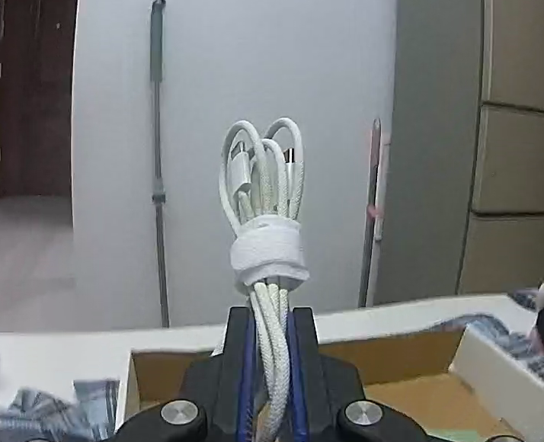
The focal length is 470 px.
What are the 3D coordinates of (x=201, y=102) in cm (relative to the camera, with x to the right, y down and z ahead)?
(-19.6, -32.9, 126.8)

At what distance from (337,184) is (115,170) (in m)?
0.658

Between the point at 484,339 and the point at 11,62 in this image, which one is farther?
the point at 11,62

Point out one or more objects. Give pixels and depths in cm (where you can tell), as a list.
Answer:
- cardboard box (411,376): 31.6 cm
- coiled white cable (267,212)

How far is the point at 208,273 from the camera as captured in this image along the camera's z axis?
1.391m

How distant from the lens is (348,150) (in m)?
1.402

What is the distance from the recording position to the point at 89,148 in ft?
4.008

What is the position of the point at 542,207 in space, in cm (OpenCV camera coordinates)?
(67.3, -2.7, 103.1)

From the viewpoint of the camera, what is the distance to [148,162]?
127.2 cm

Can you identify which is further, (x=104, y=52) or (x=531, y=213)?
(x=104, y=52)

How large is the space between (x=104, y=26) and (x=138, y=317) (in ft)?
2.822

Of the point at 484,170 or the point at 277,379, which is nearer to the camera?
the point at 277,379

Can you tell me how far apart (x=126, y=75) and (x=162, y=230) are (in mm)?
447

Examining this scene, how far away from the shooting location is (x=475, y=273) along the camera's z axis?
1.037m

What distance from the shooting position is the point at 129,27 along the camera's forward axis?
1168mm

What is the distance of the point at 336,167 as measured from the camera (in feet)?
4.606

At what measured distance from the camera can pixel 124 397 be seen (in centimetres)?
21.9

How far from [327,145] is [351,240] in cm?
31.3
